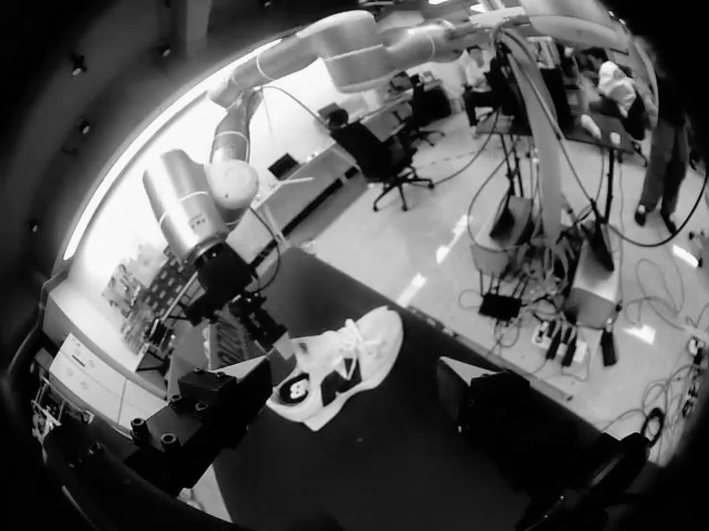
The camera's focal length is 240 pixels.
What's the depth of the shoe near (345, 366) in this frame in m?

The shoe near (345, 366) has a depth from the camera of 0.37 metres.

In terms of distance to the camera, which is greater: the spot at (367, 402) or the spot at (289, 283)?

Depth comparison of the spot at (367, 402) and the spot at (289, 283): the farther is the spot at (289, 283).

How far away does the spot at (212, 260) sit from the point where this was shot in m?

The z-distance from the camera to the spot at (212, 260) is 0.29 metres.

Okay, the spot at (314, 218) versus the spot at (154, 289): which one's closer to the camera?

Looking at the spot at (314, 218) and the spot at (154, 289), what sits nearer the lens is the spot at (154, 289).

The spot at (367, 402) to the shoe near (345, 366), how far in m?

The distance separating the spot at (367, 402) and the shoe near (345, 366) is roughly 0.08 metres.

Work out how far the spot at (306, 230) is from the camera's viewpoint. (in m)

The camera sees the spot at (306, 230) at a depth of 3.07 metres.

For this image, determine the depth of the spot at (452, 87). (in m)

The distance between the lens and the spot at (452, 87) is 3.17 metres.

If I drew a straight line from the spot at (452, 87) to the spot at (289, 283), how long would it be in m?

distance from the spot at (452, 87) to the spot at (289, 283) is roughly 4.77 metres

